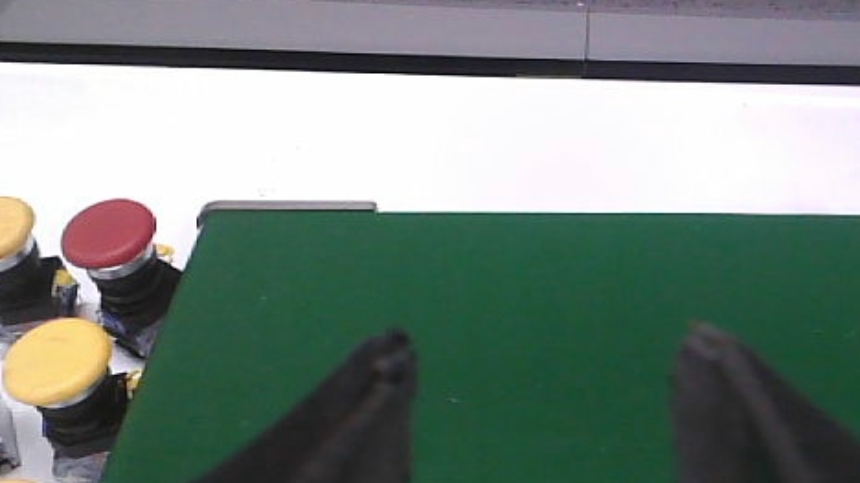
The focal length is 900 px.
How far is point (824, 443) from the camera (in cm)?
8.9
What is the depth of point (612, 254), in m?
0.39
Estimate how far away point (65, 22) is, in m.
0.59
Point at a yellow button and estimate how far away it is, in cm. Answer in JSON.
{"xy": [57, 362], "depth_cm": 33.9}
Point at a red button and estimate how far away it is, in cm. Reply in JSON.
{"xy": [111, 234], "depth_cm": 38.3}
